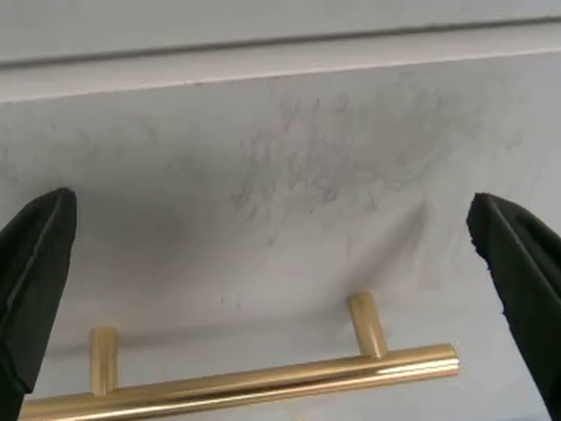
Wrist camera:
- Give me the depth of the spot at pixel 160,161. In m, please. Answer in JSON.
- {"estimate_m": 0.137}
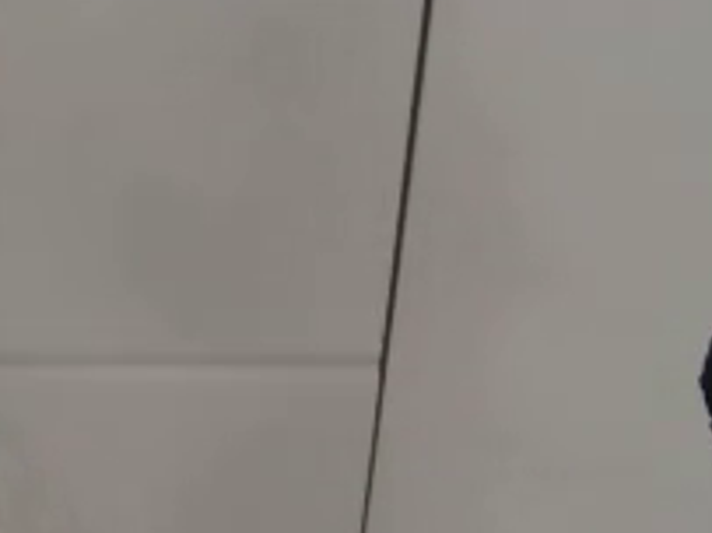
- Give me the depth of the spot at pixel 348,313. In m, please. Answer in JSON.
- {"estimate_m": 0.380}
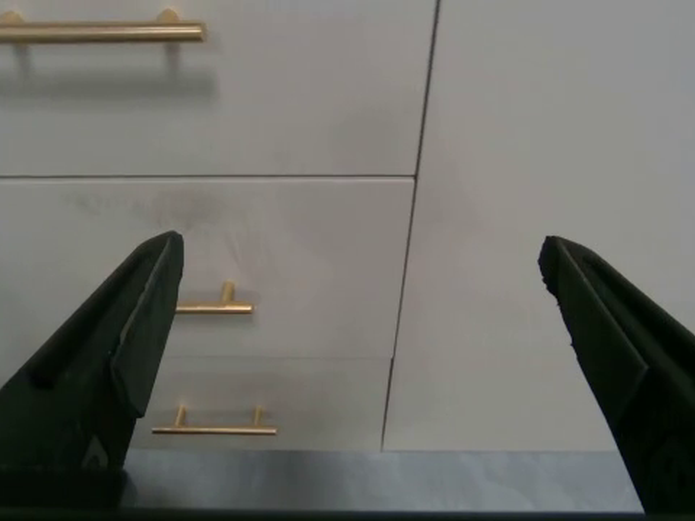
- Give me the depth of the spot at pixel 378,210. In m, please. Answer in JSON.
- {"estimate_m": 0.367}
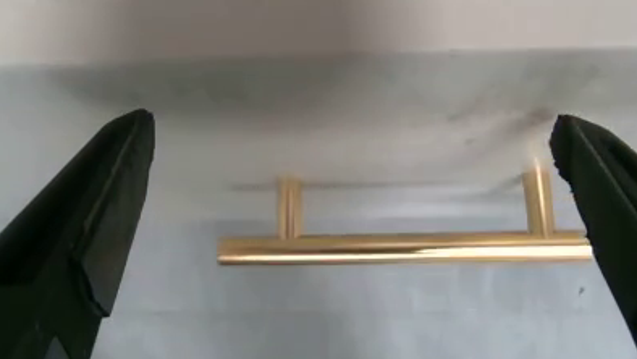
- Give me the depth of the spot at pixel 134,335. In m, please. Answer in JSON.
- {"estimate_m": 0.683}
